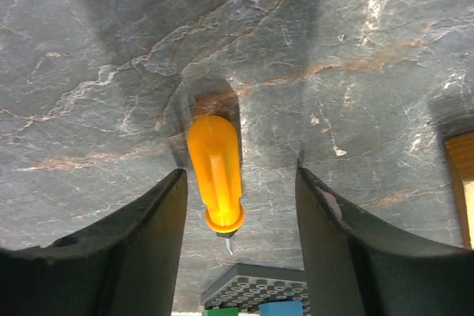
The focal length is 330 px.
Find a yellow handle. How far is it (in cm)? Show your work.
Location: (213, 146)
Edges: (196, 177), (240, 170)
Apparent size = sqrt((240 - 196)**2 + (177 - 170)**2) = 45 px
True size ~ 1.7 cm
Depth = focal length * true size / apparent size = 330 * 1.7 / 45 = 12.5 cm
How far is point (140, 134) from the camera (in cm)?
13.3
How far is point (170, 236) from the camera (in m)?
0.114
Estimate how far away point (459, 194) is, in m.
0.142
